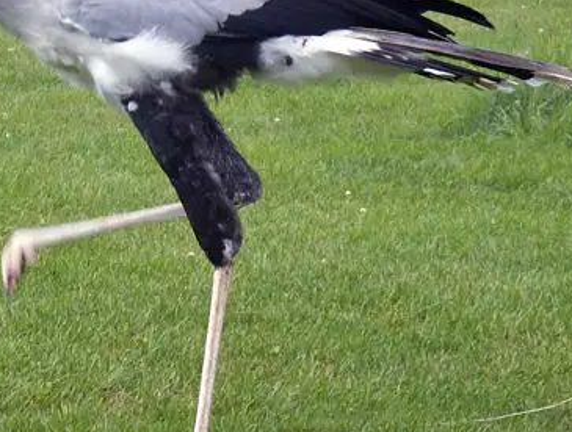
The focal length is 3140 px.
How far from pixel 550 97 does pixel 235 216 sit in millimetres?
8213

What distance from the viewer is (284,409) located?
1039 cm

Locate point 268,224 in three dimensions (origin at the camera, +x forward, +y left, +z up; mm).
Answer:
(14362, 79, -39)

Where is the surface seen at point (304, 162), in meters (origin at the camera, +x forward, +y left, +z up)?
(16.41, -0.10, 0.28)

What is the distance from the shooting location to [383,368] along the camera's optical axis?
36.7 ft

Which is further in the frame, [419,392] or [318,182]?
[318,182]

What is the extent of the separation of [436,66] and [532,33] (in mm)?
14210

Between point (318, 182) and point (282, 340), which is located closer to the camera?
point (282, 340)

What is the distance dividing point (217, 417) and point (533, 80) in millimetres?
1858

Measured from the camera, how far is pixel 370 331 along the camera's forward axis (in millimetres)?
11842

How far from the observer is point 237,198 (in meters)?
10.1

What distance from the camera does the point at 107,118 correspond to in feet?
59.7

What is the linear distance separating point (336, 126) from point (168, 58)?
8759mm

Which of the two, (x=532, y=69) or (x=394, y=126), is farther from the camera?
(x=394, y=126)

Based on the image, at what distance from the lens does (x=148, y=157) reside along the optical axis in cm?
1646

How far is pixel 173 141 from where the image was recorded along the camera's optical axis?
9.42m

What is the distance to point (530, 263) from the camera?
13487 millimetres

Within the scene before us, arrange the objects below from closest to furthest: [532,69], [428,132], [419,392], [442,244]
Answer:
[532,69] → [419,392] → [442,244] → [428,132]

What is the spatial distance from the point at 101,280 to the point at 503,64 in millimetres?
4171

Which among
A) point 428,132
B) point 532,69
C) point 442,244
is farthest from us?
point 428,132

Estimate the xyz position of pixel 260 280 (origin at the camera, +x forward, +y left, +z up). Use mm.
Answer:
(12826, 102, -265)

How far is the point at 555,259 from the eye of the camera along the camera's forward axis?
44.7 feet

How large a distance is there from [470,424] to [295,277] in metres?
2.82
